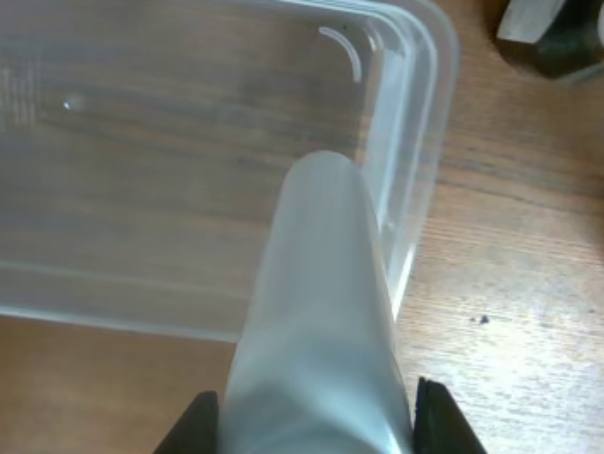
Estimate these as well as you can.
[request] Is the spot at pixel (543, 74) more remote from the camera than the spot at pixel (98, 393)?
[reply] no
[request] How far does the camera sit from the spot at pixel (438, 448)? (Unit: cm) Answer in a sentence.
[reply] Seen from the camera, the spot at pixel (438, 448) lies at a depth of 7.3cm.
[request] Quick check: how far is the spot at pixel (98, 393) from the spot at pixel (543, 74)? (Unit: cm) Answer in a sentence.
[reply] distance from the spot at pixel (98, 393) to the spot at pixel (543, 74) is roughly 30.7cm
